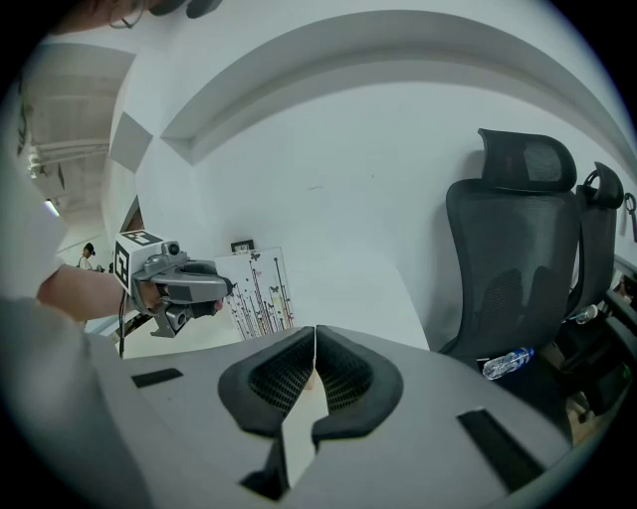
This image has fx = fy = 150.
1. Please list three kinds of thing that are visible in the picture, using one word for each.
Chairs, gripper, arm
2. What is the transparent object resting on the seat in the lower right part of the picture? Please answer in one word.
Bottle
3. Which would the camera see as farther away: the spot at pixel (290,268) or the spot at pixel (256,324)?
The spot at pixel (290,268)
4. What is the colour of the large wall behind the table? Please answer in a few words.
Plain white
